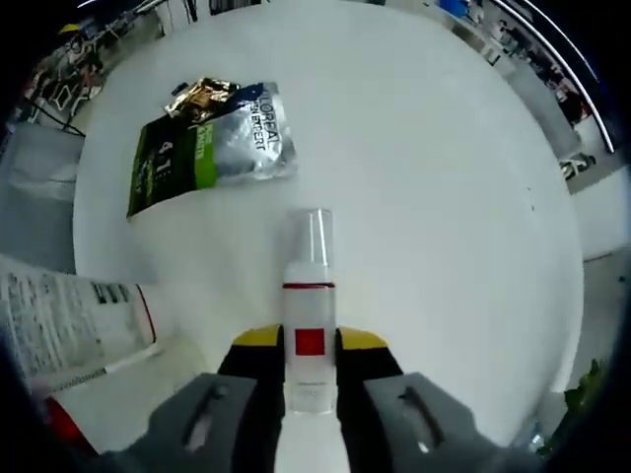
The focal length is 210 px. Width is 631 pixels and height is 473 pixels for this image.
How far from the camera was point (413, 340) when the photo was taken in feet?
0.431

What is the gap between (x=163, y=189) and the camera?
0.135 metres

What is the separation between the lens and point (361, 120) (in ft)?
0.544

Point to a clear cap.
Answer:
(315, 236)

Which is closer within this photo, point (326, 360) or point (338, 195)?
point (326, 360)

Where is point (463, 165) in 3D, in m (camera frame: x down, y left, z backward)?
(-0.076, -0.164, -0.170)

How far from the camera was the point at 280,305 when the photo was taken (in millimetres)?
130

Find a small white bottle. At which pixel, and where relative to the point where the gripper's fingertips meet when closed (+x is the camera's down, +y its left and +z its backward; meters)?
[310, 325], offset (-0.008, 0.012, 0.027)

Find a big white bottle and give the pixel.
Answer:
(69, 325)

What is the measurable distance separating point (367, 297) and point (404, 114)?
18.4cm

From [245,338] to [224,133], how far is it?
0.511ft

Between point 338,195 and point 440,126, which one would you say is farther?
point 440,126

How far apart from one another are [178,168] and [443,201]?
23.0 cm

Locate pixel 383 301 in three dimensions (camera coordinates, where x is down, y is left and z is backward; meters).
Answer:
(0.047, -0.050, -0.136)

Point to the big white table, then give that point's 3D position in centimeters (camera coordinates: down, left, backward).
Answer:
(434, 168), at (-6.4, -11.5, -16.4)

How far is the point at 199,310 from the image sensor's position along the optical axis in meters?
0.123

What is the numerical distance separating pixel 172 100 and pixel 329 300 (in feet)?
0.859

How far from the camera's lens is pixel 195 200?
0.138 meters

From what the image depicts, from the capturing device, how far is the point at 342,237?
14.2 centimetres

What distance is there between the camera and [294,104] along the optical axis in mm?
164

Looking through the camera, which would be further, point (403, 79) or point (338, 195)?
point (403, 79)
